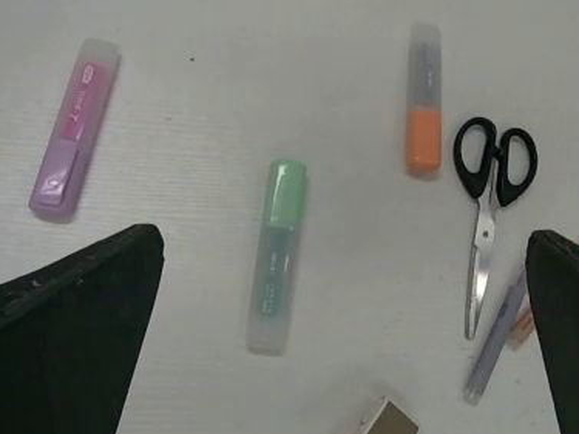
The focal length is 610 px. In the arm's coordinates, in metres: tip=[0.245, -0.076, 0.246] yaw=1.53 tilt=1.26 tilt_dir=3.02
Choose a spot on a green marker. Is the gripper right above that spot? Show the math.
Green marker: at (267, 329)
Where the gripper would land: (255, 331)
Gap right in the image ≈ 0.007 m
Gap up in the image ≈ 0.001 m
Image right, in the arm's axes = (cos(yaw), sin(yaw)) = (cos(1.53), sin(1.53)) = (0.041, 0.999)
Image up, in the arm's axes = (-sin(yaw), cos(yaw)) = (-0.999, 0.041)
Move = gap right * image right + gap up * image up = 0.007 * (0.041, 0.999) + 0.001 * (-0.999, 0.041) = (-0.001, 0.007) m
New position = tip + move = (0.245, -0.076) + (-0.001, 0.007) = (0.244, -0.069) m
Length of the move = sqrt((-0.001)^2 + 0.007^2) = 0.007 m
Lined up (within 0.02 m)? 0.007 < 0.02, so yes
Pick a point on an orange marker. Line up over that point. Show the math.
Orange marker: at (425, 37)
Where the gripper would land: (255, 331)
Gap right in the image ≈ 0.114 m
Gap up in the image ≈ 0.223 m
Image right, in the arm's axes = (cos(yaw), sin(yaw)) = (cos(1.53), sin(1.53)) = (0.041, 0.999)
Image up, in the arm's axes = (-sin(yaw), cos(yaw)) = (-0.999, 0.041)
Move = gap right * image right + gap up * image up = 0.114 * (0.041, 0.999) + 0.223 * (-0.999, 0.041) = (-0.218, 0.123) m
New position = tip + move = (0.245, -0.076) + (-0.218, 0.123) = (0.027, 0.047) m
Length of the move = sqrt((-0.218)^2 + 0.123^2) = 0.250 m
Lined up to begin with (within 0.02 m)? 0.250 >= 0.02, so no
